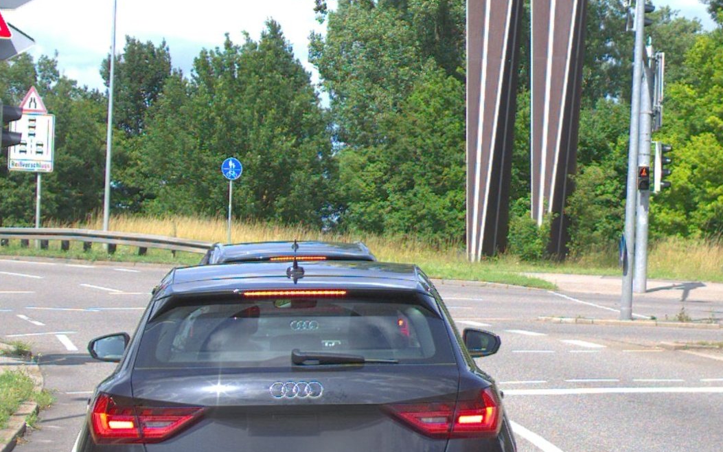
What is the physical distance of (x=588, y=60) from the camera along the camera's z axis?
2623 inches

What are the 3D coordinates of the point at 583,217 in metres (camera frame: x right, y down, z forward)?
(6.36, -0.24, 67.15)

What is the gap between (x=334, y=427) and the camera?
8737 mm

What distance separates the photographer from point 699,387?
72.7 feet

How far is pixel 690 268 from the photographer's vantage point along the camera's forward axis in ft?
200

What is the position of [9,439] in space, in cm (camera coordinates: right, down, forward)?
(-244, 147, 1635)

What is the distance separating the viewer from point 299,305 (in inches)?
356

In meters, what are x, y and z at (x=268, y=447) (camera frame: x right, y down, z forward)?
(-0.35, 0.83, 8.85)

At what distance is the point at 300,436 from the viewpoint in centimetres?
873

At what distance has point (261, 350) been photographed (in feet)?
34.3

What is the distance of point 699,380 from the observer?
23.3m

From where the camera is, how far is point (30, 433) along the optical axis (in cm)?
1738
